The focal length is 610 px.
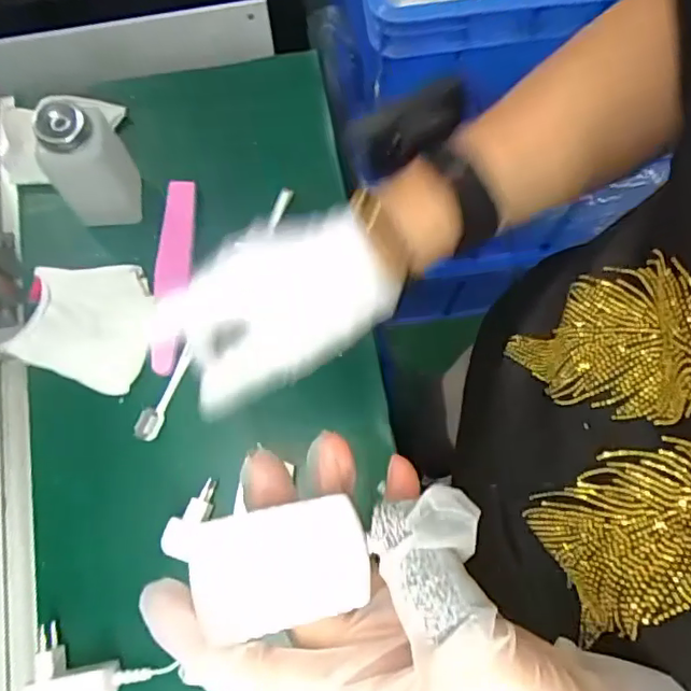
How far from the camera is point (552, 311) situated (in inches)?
13.19

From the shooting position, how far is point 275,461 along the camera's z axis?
0.764 ft

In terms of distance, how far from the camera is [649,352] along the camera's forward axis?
0.236 meters

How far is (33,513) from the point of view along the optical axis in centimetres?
49.3

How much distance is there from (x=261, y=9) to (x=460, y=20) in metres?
0.253

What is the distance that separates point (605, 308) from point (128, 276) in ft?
1.283

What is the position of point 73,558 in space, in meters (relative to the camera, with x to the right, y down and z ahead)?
(-0.223, 0.174, 0.496)

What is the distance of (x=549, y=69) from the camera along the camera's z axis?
1.063ft

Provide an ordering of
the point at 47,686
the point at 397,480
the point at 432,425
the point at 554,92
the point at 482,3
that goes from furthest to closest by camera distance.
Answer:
the point at 432,425 → the point at 482,3 → the point at 47,686 → the point at 554,92 → the point at 397,480

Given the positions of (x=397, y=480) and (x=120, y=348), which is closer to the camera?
(x=397, y=480)

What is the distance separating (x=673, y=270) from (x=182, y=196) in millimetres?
445

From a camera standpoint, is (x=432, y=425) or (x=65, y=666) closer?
(x=65, y=666)

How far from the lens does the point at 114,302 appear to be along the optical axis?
509 millimetres

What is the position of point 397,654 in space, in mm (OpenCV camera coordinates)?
(17, 102, 199)

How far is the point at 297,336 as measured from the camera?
0.324 m

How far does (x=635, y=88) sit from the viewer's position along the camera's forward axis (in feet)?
1.014

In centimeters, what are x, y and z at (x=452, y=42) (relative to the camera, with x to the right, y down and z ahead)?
(9.2, -26.0, 52.0)

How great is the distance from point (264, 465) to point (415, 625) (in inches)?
3.16

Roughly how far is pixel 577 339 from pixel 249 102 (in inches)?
16.36

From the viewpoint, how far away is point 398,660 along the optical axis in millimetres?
198

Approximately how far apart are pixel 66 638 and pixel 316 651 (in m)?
0.348

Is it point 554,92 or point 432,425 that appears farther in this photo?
point 432,425

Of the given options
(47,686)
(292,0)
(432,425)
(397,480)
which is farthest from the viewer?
(432,425)
